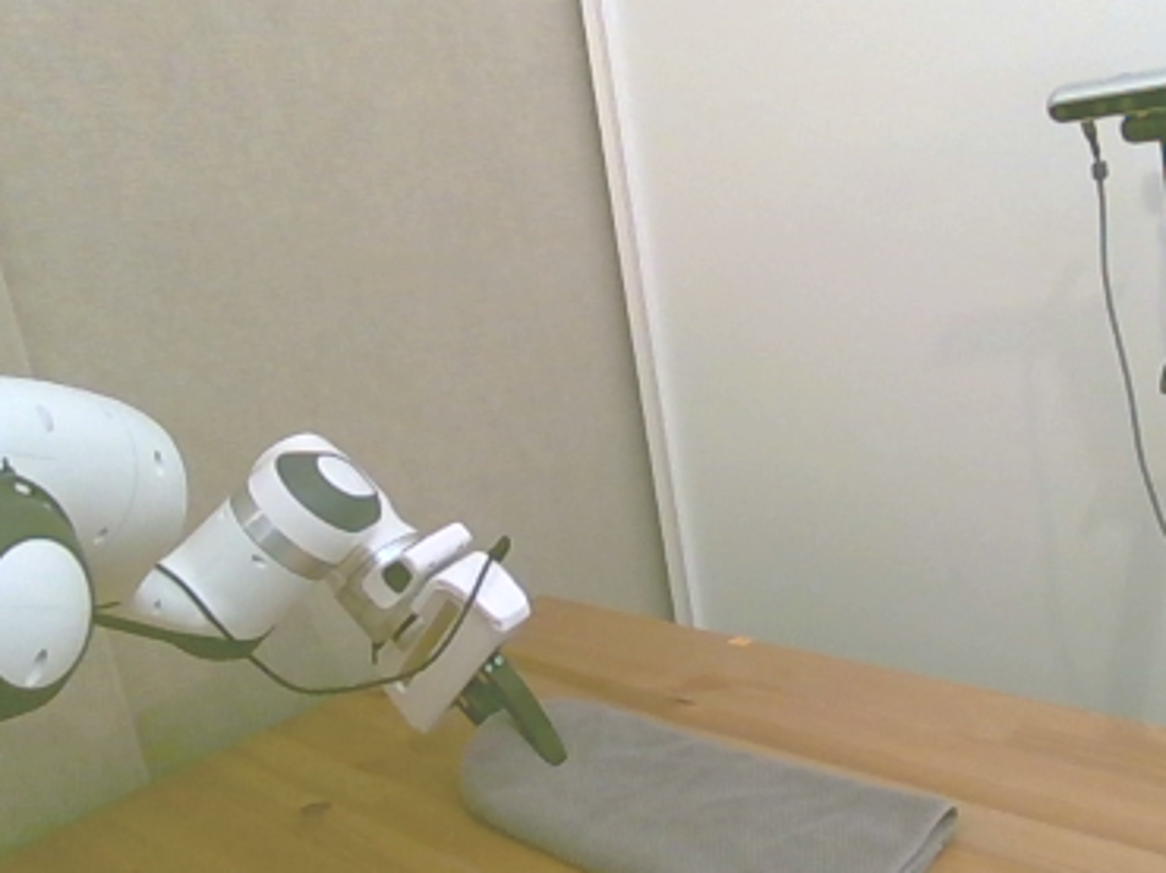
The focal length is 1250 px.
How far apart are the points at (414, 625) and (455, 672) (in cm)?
5.1
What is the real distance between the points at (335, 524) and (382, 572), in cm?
7.3
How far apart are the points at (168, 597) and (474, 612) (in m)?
0.22
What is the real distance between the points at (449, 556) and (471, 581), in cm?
3.7
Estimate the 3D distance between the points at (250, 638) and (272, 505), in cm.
11.4
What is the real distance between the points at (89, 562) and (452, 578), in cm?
29.0
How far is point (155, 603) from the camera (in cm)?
87.3
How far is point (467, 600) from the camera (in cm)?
97.0
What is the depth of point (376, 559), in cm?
101.3
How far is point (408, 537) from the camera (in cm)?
103.5
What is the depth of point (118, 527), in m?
0.72
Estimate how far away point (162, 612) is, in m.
0.88
